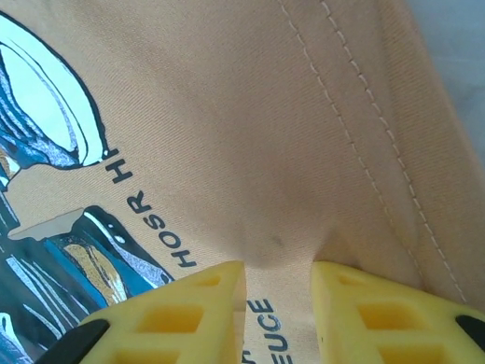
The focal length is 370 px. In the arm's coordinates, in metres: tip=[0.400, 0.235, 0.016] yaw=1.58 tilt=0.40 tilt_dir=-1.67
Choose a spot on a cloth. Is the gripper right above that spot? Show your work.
Cloth: pixel (213, 89)
Going straight down, the gripper lands at: (283, 272)
Offset right in the picture ≈ -0.016 m
Offset up in the picture ≈ 0.048 m
Picture right, in the arm's axes = (cos(yaw), sin(yaw)) = (cos(1.58), sin(1.58)) = (-0.009, 1.000)
Picture up, in the arm's axes = (-sin(yaw), cos(yaw)) = (-1.000, -0.009)
Move = offset right × picture right + offset up × picture up = -0.016 × (-0.009, 1.000) + 0.048 × (-1.000, -0.009) = (-0.048, -0.016) m
Goal = tip + move = (0.400, 0.235) + (-0.048, -0.016) = (0.352, 0.219) m
Distance to move = √((-0.048)² + (-0.016)²) = 0.051 m
Lined up (within 0.02 m)? 0.051 ≥ 0.02, so no
